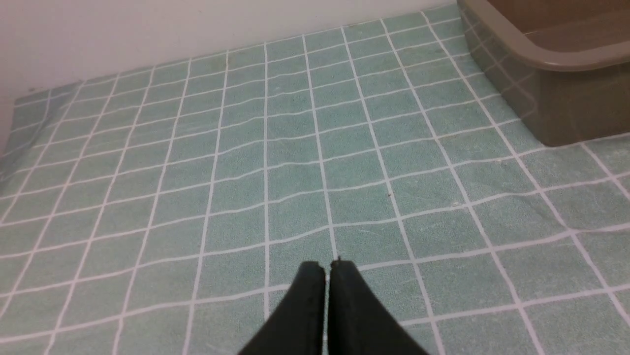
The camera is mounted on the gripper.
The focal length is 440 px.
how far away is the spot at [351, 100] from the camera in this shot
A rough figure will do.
43 cm.
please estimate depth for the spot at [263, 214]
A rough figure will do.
Its depth is about 34 cm.
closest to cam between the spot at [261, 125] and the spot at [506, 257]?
The spot at [506, 257] is nearer.
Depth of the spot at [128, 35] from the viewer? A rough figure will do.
The camera is 55 cm from the spot at [128, 35].
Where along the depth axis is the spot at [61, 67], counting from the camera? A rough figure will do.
About 57 cm.
